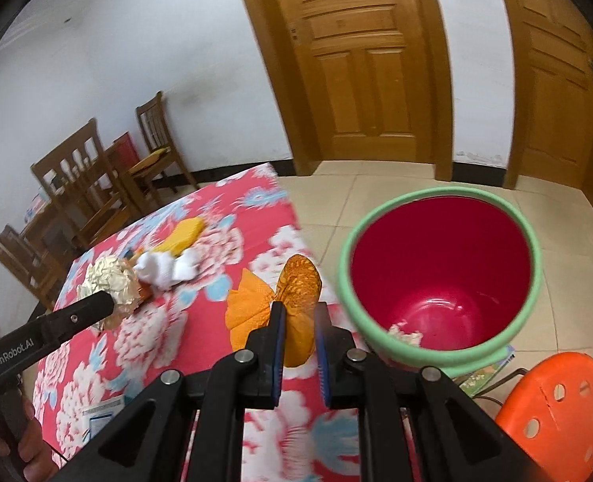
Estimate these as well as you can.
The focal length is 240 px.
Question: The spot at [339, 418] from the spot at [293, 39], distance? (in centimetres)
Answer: roughly 167.9 cm

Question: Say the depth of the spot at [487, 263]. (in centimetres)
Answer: roughly 29.2 cm

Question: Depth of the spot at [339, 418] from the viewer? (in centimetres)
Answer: roughly 13.3 cm

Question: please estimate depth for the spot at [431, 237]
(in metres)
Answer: roughly 0.349 m

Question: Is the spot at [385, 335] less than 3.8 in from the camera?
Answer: nope

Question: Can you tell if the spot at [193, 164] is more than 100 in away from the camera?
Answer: nope

